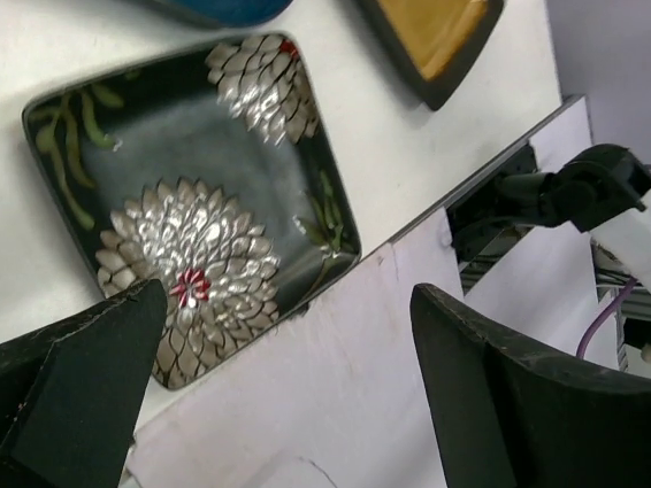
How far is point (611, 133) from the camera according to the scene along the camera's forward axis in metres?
0.710

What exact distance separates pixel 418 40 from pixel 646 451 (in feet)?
1.479

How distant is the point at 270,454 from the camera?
0.367 metres

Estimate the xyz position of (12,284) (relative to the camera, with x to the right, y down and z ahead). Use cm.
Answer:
(-17.4, 2.2, 24.0)

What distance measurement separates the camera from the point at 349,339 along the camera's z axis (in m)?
0.415

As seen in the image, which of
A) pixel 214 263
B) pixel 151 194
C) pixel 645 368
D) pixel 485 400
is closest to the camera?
pixel 485 400

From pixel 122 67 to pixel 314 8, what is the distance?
18.3 cm

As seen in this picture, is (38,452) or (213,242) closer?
(38,452)

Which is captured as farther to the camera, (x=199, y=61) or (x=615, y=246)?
(x=615, y=246)

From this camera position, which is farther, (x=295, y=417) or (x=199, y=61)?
(x=295, y=417)

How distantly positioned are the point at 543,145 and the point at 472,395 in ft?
2.044

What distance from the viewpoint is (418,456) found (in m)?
0.500

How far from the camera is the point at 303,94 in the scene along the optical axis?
332mm

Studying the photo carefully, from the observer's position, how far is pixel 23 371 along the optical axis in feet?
0.246

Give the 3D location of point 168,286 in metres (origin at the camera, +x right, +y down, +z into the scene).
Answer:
(-0.103, 0.028, 0.291)

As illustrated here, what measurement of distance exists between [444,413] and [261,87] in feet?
0.884

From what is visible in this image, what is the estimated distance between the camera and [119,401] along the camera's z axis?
11.3 centimetres

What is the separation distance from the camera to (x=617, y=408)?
0.053 m

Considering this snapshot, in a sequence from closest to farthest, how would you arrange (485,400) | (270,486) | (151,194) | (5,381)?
(5,381) < (485,400) < (151,194) < (270,486)

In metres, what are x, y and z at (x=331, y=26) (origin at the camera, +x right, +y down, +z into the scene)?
(0.005, -0.183, 0.379)

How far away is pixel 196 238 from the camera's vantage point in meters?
0.308

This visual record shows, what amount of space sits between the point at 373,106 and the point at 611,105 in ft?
1.560
